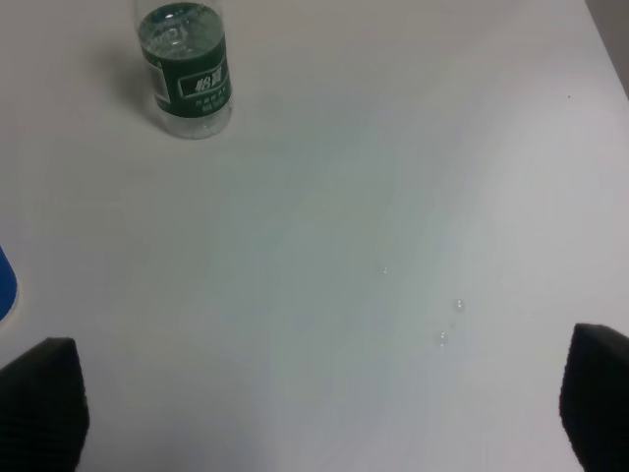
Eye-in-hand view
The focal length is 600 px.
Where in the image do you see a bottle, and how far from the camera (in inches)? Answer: [185, 75], 15.5 inches
